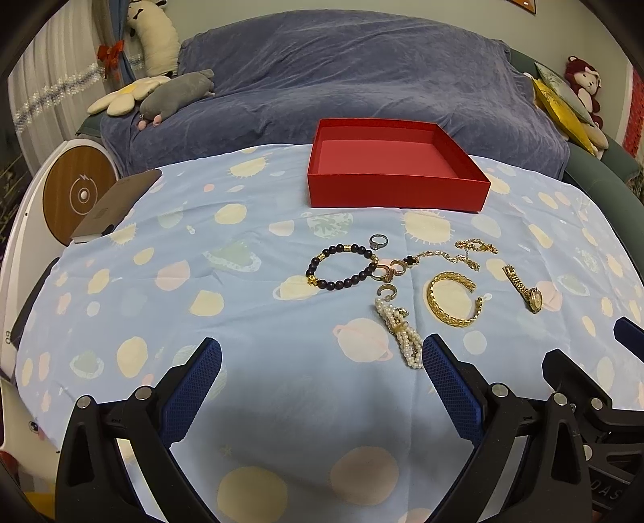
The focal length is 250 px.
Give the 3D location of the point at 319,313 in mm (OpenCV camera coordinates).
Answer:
(-4, 38, 215)

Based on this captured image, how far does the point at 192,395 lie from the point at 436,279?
22.7cm

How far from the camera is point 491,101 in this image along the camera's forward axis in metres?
0.783

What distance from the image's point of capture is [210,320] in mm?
209

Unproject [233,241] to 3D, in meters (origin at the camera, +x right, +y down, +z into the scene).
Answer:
(-0.105, -0.034, 0.276)

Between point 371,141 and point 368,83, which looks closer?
point 371,141

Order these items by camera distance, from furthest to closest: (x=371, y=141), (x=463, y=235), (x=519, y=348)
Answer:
(x=371, y=141) → (x=463, y=235) → (x=519, y=348)

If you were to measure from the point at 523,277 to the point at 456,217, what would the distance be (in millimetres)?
119

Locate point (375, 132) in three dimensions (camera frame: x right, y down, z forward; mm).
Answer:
(104, -276, 436)

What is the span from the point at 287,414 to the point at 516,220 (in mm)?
385

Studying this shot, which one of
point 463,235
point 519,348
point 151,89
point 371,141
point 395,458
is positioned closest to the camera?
point 395,458

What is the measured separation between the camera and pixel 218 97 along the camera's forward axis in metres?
0.921

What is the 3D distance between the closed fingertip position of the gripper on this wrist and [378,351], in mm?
79

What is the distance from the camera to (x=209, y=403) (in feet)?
0.530

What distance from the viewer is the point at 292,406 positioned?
0.163 m

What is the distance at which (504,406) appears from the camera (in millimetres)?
54

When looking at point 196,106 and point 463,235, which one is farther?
point 196,106

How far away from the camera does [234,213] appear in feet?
1.028

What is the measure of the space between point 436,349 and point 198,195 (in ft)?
1.284

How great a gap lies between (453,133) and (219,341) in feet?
3.156

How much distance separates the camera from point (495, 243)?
26.2cm

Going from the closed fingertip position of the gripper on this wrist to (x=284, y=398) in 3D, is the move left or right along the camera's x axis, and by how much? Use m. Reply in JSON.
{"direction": "left", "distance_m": 0.029}

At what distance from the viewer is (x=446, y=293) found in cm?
22.1

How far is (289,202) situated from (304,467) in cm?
30.0

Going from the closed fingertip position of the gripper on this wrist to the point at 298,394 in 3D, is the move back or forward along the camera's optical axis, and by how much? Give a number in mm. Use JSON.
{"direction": "forward", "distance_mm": 39}

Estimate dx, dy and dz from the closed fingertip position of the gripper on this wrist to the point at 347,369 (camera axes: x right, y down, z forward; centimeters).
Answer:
(1.8, 4.2, 5.1)

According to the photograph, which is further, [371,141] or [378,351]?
[371,141]
